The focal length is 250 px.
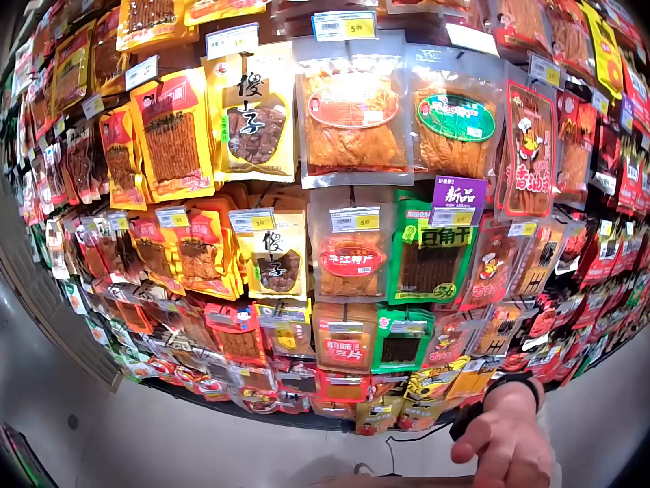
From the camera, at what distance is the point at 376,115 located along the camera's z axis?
315 mm

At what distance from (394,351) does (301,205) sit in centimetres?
50.1

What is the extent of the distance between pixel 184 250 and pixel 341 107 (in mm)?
483

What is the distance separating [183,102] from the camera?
34.8 centimetres

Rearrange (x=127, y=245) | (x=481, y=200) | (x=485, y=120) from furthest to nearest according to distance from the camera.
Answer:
(x=127, y=245) → (x=481, y=200) → (x=485, y=120)

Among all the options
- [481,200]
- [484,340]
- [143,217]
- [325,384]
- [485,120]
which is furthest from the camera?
[325,384]

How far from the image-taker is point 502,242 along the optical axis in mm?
451

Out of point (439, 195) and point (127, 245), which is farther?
point (127, 245)

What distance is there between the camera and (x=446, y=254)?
49.1 cm

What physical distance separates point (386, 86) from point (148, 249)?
69.2cm

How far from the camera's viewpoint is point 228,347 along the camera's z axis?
0.715 metres

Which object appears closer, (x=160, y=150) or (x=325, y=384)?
(x=160, y=150)

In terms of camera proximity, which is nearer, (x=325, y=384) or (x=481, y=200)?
(x=481, y=200)

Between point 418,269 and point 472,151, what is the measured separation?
0.287 m

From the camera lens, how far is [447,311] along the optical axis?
0.657m

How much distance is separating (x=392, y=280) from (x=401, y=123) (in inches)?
13.60

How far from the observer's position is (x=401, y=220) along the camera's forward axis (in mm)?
474

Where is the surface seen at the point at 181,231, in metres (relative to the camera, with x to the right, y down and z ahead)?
(-0.342, -0.027, 0.527)

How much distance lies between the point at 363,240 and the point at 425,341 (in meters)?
0.373

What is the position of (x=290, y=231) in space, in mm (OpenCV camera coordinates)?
(-73, -27, 536)

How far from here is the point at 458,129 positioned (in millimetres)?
319

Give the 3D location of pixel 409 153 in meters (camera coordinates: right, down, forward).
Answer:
(0.129, -0.136, 0.347)

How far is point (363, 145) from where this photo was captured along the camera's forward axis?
34.2 cm
